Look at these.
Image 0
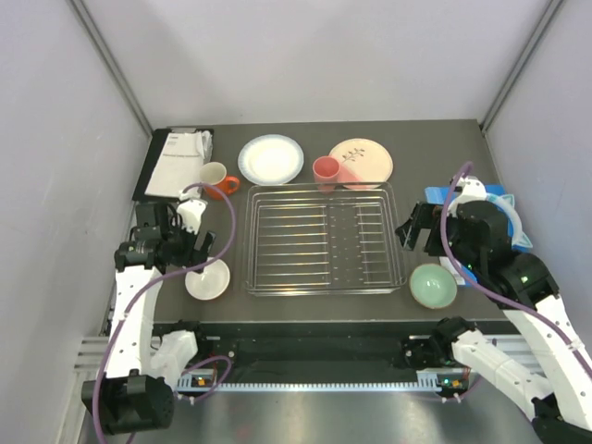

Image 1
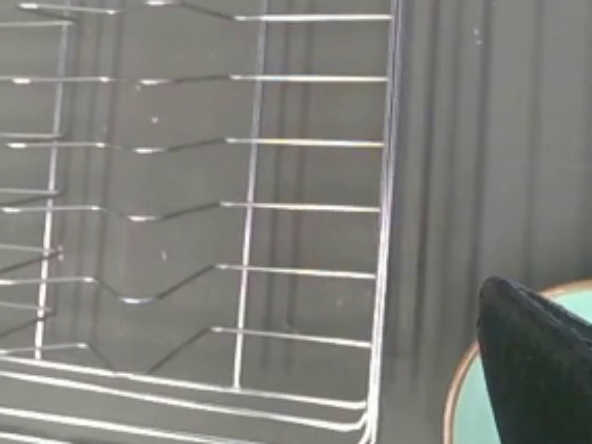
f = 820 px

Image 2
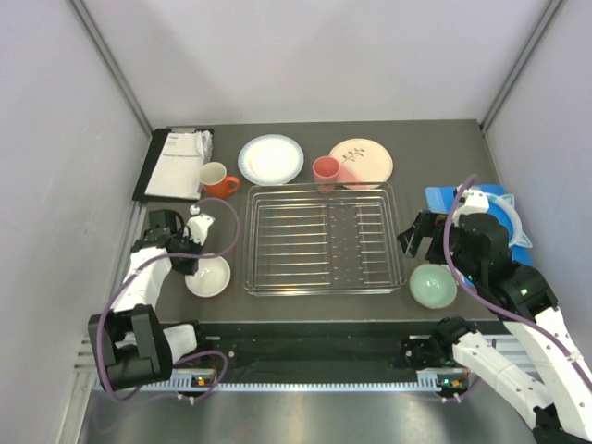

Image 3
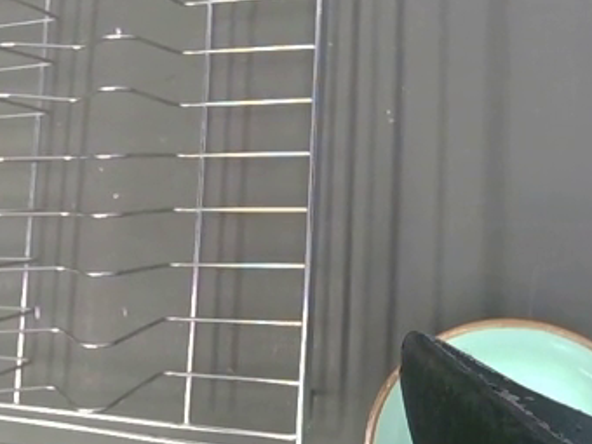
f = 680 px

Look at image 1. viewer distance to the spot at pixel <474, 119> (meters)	0.384
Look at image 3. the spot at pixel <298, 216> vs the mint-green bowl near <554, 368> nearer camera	mint-green bowl near <554, 368>
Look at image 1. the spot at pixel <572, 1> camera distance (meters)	0.375
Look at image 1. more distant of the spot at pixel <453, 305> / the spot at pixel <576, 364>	spot at pixel <453, 305>
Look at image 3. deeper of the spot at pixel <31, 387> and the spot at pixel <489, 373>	spot at pixel <31, 387>
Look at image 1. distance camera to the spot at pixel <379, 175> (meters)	0.394
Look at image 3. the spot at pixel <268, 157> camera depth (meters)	0.394
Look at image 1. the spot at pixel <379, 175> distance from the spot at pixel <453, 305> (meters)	0.071
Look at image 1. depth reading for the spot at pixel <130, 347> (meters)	0.426
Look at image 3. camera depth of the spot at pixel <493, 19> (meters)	0.381
